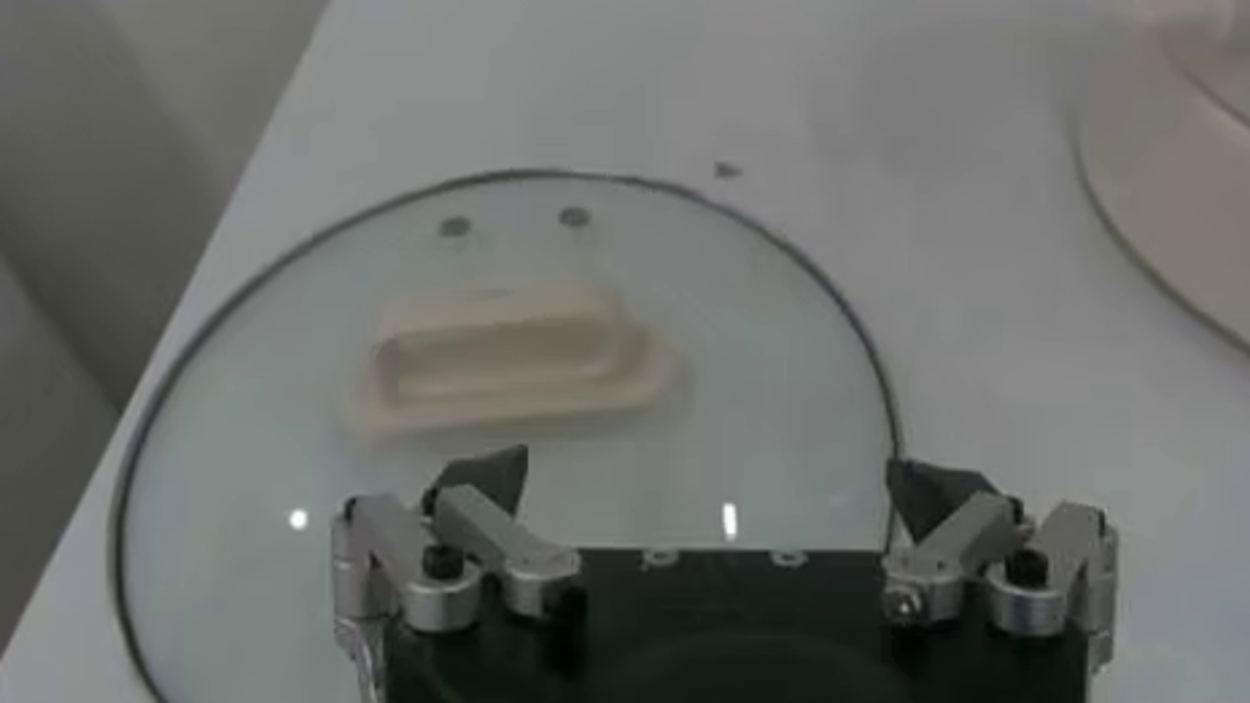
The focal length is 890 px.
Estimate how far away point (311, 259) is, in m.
0.395
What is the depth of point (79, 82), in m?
0.689
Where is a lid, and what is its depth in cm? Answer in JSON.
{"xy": [739, 464], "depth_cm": 32.1}
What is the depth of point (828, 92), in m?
0.487
